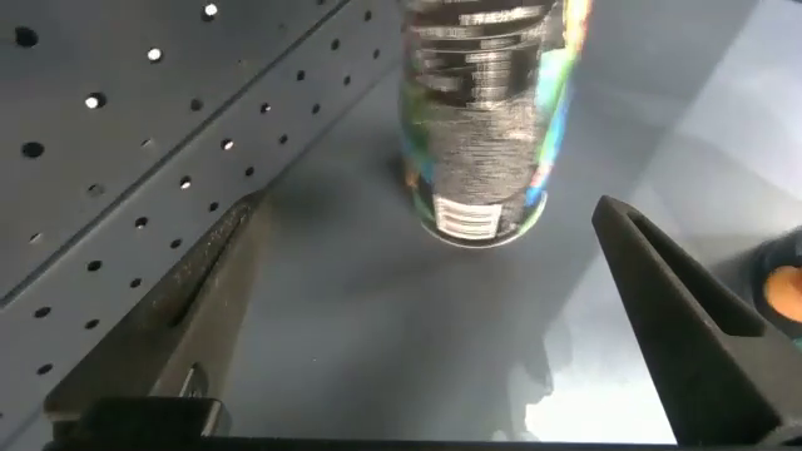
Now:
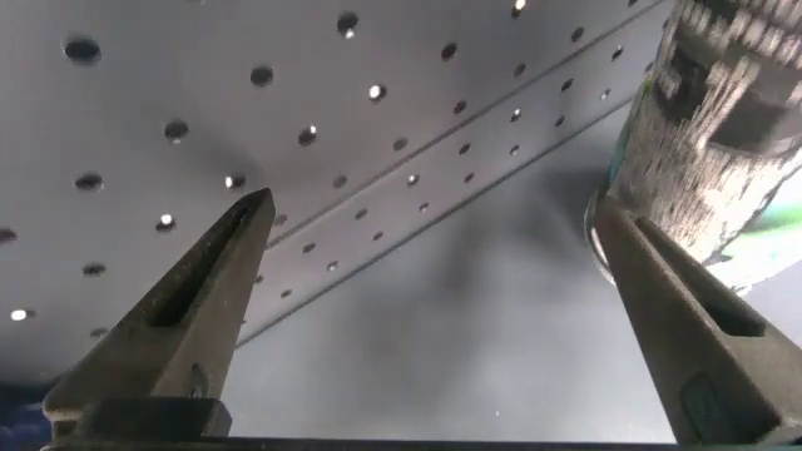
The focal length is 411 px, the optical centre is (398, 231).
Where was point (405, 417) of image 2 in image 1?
[243, 400]
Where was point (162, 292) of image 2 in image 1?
on the gripper
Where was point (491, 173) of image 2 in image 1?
[272, 165]
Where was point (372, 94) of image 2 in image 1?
[92, 103]
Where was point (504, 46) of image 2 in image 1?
[214, 47]
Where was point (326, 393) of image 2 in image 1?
hidden
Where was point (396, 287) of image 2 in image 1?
hidden
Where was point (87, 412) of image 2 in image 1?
on the gripper
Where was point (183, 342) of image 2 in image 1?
on the gripper
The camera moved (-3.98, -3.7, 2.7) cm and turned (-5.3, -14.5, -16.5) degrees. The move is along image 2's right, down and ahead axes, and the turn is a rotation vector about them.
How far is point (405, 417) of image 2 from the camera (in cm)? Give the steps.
Same point in image 1: (243, 400)
Lens distortion: small
Without the rotation = (243, 400) rotated by (5.3, 14.5, 16.5) degrees = (323, 316)
Parallax in y = 316 - 417 = -101 px
Pixels from centre = 316 - 231 = 85 px
Depth = (focal length · move down - pixels from centre · move ahead) / parallax = (411 · (-3.7) - 85 · 2.7) / (-101) = (-1520.7 - 229.5) / (-101) = -1750.2 / (-101) = 17.3 cm
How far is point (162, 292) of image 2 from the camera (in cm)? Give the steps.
Same point in image 1: it moves with the camera, so can't triangulate
Depth ≈ 8.3 cm
